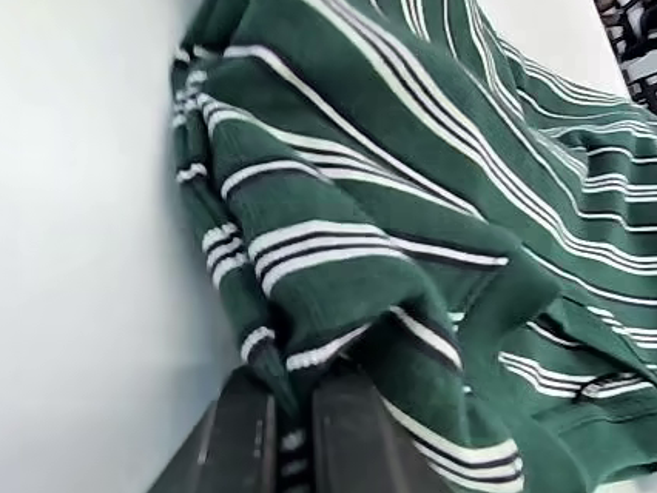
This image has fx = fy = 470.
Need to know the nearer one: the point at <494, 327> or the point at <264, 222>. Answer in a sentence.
Pretty sure it's the point at <264, 222>.
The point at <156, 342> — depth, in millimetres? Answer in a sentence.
The camera is 100 millimetres from the point at <156, 342>.
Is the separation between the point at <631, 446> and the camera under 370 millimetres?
yes
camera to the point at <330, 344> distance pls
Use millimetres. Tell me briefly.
Roughly 78 millimetres from the viewpoint.
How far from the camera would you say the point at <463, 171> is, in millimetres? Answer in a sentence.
It's about 148 millimetres away.
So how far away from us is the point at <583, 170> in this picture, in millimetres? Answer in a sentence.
I'd estimate 275 millimetres.
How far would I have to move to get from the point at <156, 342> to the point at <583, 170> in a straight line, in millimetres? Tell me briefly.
Roughly 259 millimetres.
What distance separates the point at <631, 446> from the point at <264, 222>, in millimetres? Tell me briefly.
About 185 millimetres.
